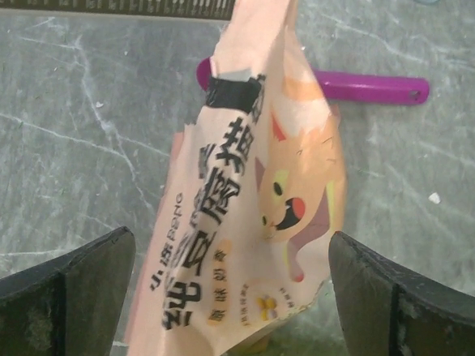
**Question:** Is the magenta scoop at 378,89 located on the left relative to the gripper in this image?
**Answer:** no

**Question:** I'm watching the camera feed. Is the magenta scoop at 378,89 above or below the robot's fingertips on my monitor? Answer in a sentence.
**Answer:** In the camera image, the magenta scoop at 378,89 is above the robot's fingertips.

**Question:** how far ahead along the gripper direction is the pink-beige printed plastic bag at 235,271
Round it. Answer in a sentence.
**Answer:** Looking down the gripper's axis, the fingertips are behind the pink-beige printed plastic bag at 235,271 by 2 cm.

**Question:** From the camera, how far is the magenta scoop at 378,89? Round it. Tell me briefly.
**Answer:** The magenta scoop at 378,89 sits 34 cm from the camera.

